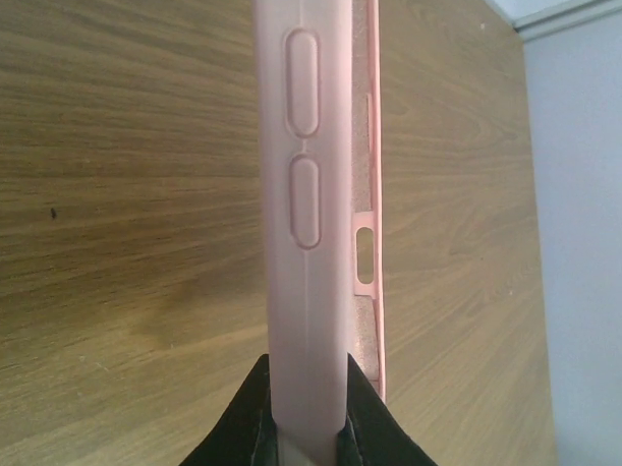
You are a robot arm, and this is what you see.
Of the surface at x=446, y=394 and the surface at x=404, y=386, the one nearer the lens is the surface at x=404, y=386.
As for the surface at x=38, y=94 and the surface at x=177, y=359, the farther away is the surface at x=177, y=359.
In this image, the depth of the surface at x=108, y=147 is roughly 0.119 m.
